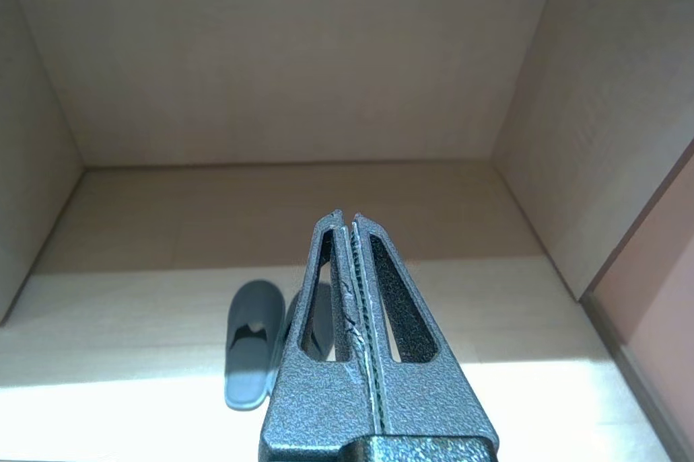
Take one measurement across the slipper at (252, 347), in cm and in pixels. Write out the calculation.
Physical size ~ 25.4 cm
Edges: (246, 409), (259, 280)
Size in pixels = sqrt((259 - 246)**2 + (409 - 280)**2) = 130 px
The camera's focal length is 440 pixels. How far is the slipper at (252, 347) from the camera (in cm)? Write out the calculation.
Depth = focal length * physical size / size in pixels = 440 * 25.4 / 130 = 86.0 cm
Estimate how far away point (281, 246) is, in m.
1.005
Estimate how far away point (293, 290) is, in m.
0.926
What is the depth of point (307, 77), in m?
1.060
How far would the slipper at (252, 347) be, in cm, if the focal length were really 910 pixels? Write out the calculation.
Depth = focal length * physical size / size in pixels = 910 * 25.4 / 130 = 177.8 cm
